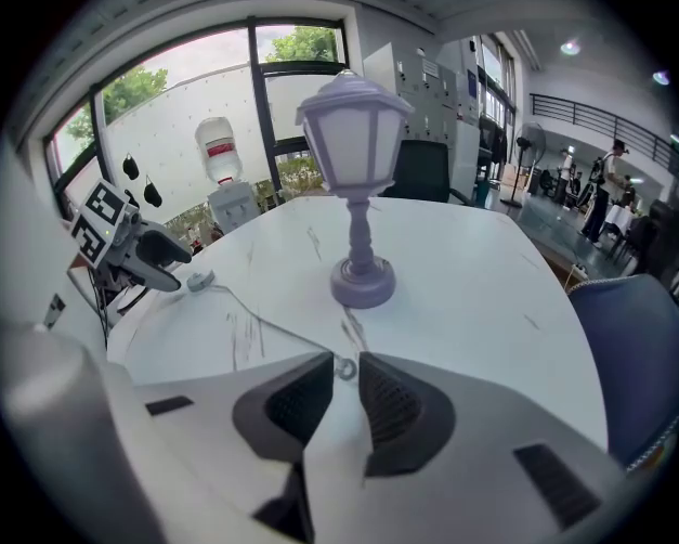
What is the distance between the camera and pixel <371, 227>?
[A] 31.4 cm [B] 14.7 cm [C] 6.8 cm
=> A
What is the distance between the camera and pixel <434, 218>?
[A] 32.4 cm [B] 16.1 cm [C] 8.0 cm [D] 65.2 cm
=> A
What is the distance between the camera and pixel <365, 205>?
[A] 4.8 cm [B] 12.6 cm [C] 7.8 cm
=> B
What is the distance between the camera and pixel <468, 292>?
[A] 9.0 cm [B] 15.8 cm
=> B
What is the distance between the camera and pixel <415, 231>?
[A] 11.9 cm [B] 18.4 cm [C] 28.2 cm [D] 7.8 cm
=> C
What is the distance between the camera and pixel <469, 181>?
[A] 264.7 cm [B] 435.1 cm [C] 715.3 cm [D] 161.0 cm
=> D
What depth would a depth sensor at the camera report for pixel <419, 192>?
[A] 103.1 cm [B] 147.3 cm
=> A
